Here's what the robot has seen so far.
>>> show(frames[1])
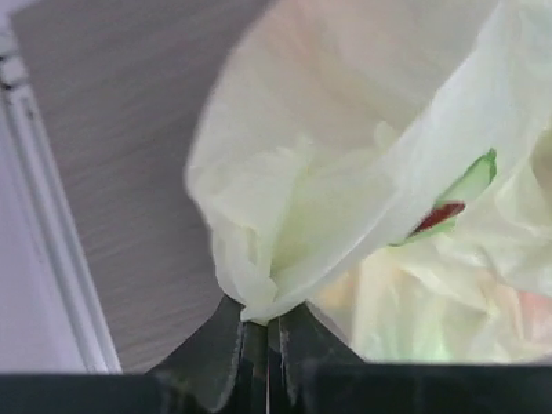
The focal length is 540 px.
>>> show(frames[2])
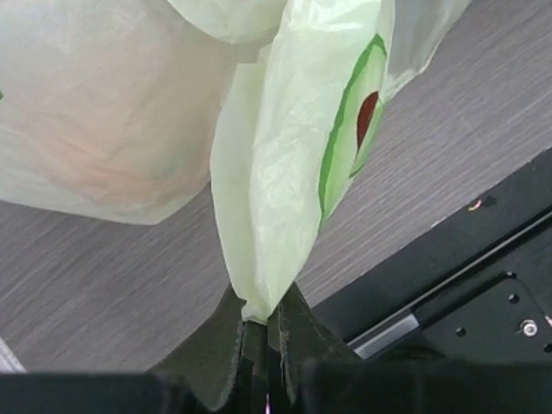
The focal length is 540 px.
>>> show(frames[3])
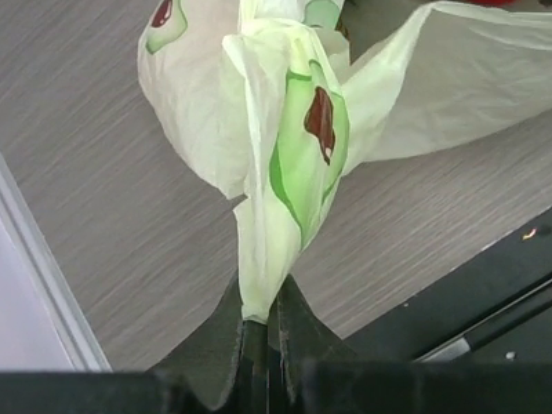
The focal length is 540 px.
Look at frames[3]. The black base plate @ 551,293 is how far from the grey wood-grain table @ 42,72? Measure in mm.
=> 466 millimetres.
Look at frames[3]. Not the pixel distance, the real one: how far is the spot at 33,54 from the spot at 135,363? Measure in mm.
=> 304 millimetres.
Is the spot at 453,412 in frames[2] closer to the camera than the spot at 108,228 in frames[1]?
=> Yes.
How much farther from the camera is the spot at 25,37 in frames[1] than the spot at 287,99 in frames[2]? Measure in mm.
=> 370 millimetres.
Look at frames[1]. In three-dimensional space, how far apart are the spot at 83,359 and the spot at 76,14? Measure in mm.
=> 313 millimetres.
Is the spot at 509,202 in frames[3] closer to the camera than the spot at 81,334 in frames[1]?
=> Yes.
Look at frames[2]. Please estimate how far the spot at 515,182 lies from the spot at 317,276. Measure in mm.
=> 147 millimetres.
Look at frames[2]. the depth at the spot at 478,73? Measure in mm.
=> 338 millimetres.
